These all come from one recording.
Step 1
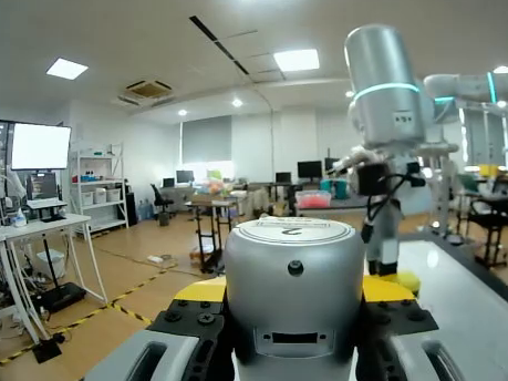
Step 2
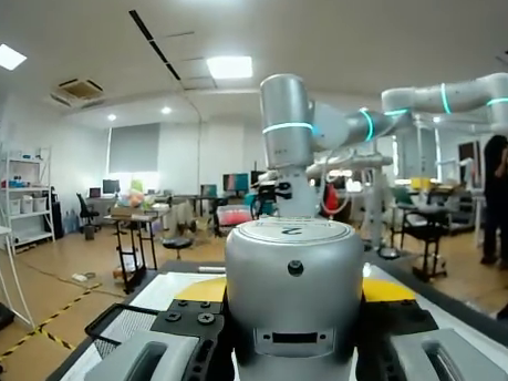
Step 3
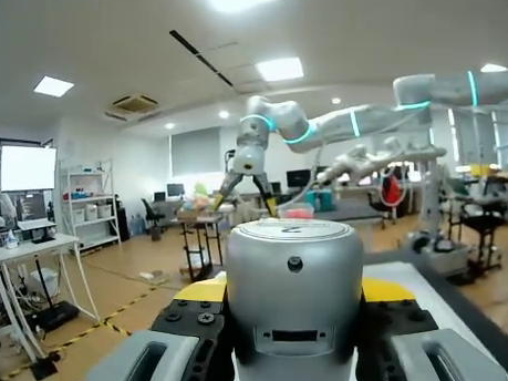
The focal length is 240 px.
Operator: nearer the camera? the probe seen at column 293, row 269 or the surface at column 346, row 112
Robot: probe seen at column 293, row 269
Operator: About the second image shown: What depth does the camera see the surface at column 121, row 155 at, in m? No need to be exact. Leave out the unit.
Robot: 4.7
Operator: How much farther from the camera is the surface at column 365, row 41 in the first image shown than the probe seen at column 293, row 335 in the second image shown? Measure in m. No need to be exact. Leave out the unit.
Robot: 0.2
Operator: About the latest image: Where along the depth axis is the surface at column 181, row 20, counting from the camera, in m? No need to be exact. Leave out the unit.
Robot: 1.8
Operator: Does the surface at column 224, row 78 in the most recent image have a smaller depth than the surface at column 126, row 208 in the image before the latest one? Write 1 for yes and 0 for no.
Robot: 0
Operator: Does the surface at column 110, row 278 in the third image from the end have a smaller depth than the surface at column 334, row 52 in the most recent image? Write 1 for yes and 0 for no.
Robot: 1
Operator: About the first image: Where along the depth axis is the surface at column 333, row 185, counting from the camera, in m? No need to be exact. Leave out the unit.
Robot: 1.9
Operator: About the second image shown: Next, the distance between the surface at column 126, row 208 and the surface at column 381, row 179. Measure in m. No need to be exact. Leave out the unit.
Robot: 2.4
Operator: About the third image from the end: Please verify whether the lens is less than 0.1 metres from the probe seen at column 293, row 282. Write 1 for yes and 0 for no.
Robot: 1
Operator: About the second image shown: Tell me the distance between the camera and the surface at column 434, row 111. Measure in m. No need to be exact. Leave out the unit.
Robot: 0.5
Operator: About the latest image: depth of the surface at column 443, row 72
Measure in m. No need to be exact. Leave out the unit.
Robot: 2.6
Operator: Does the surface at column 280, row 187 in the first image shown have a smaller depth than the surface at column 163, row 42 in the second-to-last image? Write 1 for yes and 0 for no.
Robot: 0
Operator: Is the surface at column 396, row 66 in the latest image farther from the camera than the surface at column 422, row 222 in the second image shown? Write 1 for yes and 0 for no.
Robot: 1
